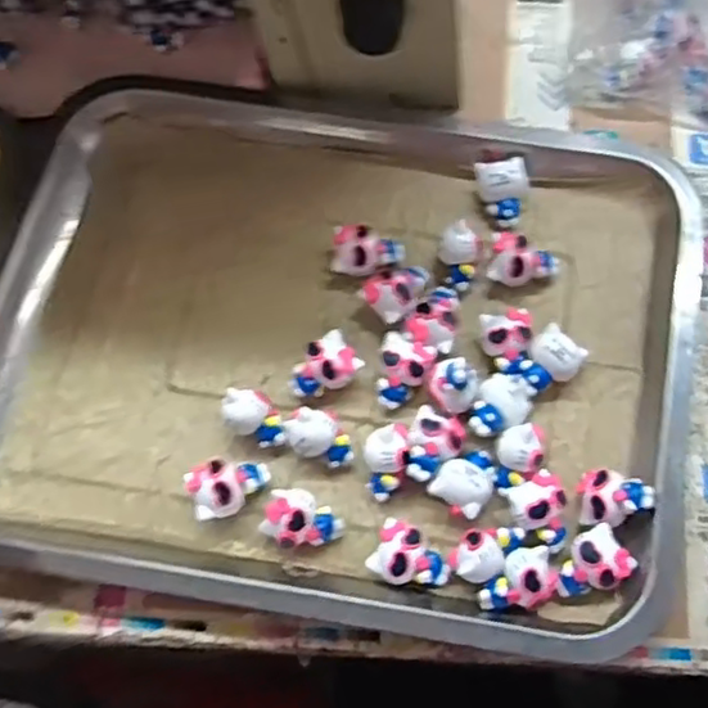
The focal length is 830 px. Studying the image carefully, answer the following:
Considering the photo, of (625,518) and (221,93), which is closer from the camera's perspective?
(625,518)

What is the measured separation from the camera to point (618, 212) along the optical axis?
42.5 cm

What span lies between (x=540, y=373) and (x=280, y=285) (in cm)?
14.6

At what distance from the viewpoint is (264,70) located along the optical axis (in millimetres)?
465

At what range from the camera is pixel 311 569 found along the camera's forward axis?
1.267 ft

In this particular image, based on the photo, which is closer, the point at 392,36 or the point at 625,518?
the point at 625,518

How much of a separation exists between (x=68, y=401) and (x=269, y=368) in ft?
0.324

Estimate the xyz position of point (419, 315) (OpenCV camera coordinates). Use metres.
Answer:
(0.034, -0.019, 0.409)

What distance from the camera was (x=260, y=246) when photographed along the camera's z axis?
45.8cm

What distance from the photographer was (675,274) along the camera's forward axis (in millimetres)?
400

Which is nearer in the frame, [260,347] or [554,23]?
[260,347]

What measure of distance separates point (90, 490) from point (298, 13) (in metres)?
0.251

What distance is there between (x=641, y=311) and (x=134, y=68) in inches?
12.27

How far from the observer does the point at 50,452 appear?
1.396 feet

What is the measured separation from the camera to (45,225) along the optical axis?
0.462 m

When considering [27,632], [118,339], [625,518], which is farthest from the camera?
[118,339]

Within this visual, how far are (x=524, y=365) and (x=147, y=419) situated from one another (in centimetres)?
18.9

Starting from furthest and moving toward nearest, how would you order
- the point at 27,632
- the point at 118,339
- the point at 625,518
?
the point at 118,339 → the point at 27,632 → the point at 625,518

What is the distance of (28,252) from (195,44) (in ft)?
0.486

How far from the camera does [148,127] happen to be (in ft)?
1.569

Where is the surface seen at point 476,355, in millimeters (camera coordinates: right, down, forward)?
(63, 1, 414)

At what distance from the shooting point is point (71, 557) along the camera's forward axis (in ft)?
1.290

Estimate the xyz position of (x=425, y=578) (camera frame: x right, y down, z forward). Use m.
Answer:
(0.033, 0.101, 0.367)
